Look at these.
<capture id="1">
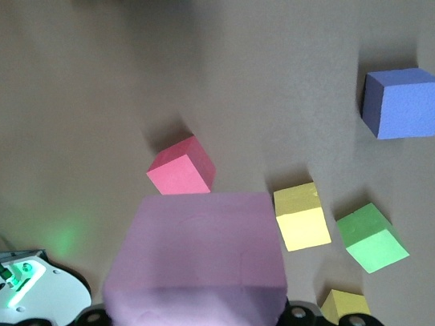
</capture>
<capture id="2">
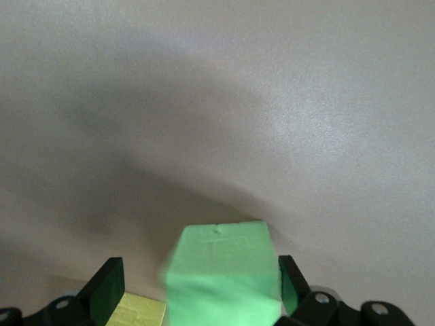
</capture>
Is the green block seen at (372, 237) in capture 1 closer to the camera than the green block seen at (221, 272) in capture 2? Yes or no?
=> no
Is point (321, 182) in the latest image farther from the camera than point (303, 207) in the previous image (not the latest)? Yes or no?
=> no
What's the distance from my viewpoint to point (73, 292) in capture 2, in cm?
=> approximately 20.2 centimetres
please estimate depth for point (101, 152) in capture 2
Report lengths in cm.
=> approximately 17.9 centimetres
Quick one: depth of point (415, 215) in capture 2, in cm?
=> approximately 18.1 centimetres
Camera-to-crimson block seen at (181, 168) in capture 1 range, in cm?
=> approximately 37.3 centimetres
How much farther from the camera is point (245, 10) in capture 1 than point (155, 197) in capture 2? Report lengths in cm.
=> 15.3 centimetres
